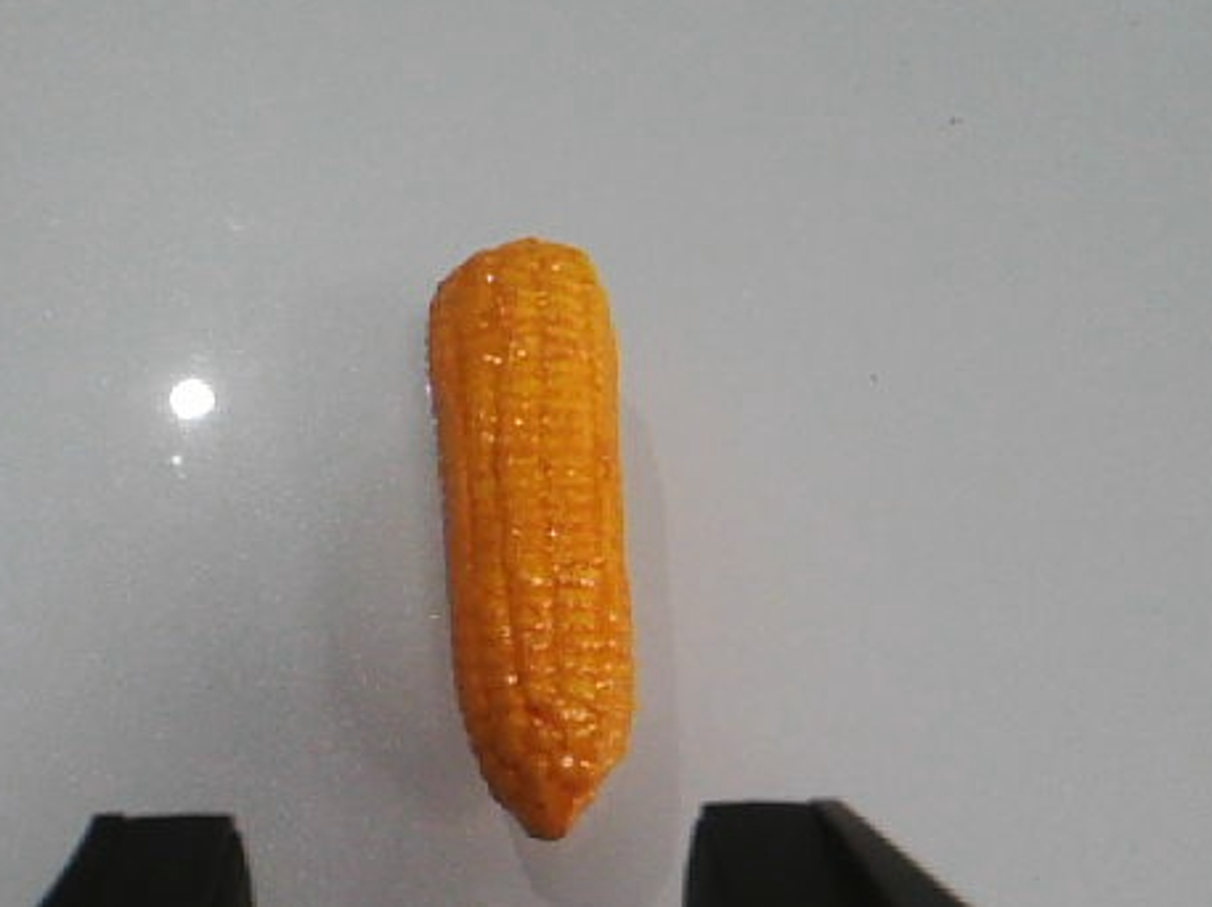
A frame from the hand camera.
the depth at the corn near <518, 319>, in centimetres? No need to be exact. 29
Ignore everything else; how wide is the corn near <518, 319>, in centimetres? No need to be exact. 4
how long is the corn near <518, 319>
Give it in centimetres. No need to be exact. 13
